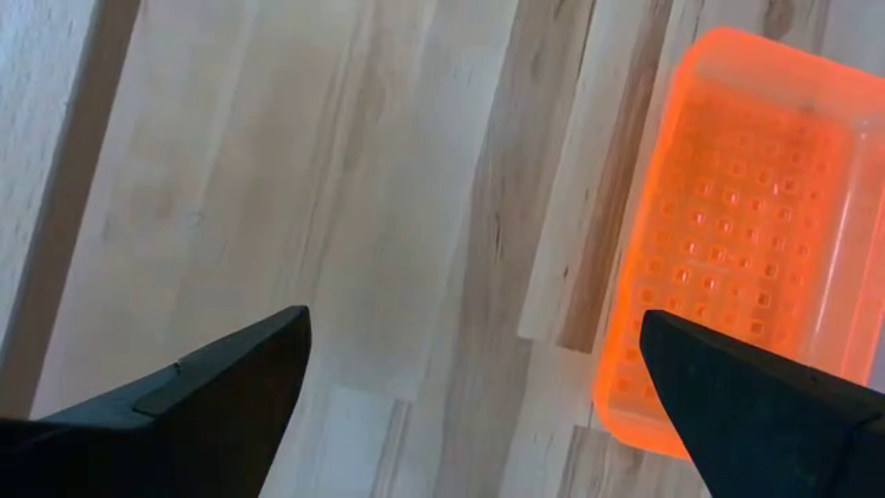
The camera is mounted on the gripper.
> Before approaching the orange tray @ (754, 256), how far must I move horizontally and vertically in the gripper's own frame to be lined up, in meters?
The gripper should go 0.166 meters to the right and 0.033 meters down.
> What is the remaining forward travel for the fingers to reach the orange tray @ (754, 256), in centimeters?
Estimated 14.3 centimeters.
